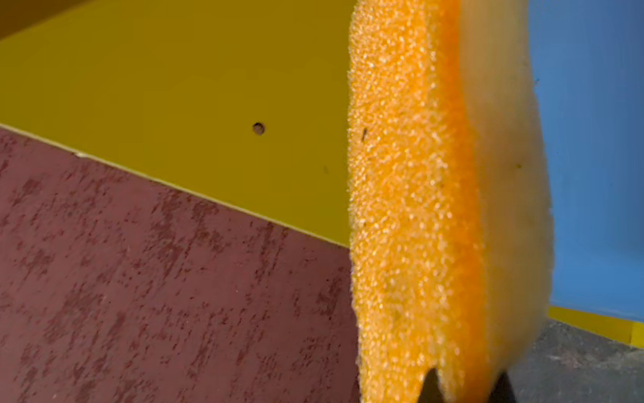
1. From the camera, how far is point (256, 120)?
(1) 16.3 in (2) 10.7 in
(2) 10.7 in
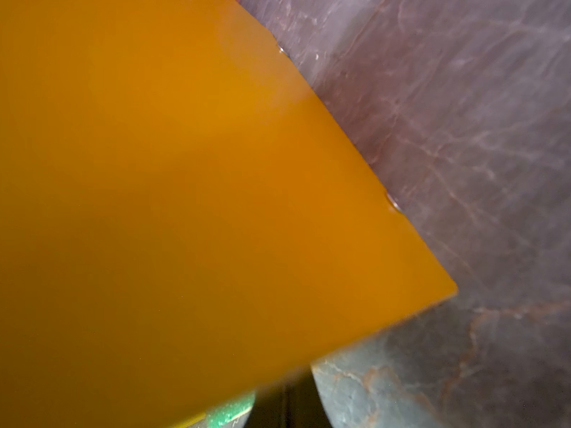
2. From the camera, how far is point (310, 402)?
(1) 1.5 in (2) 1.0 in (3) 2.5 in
(3) 2.5 in
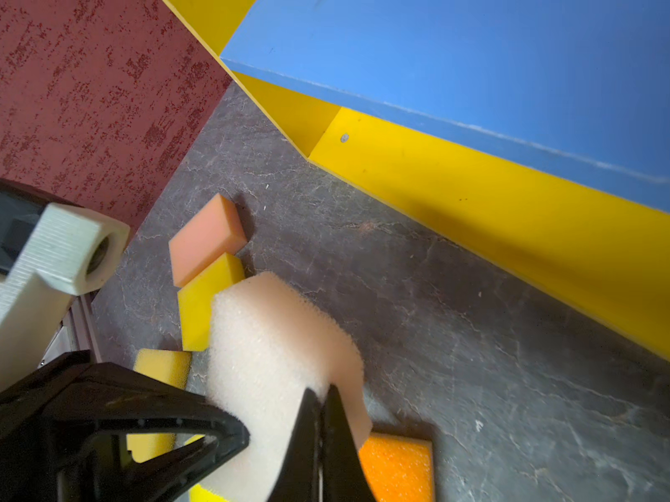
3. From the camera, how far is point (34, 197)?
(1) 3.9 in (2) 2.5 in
(1) 3.9 in
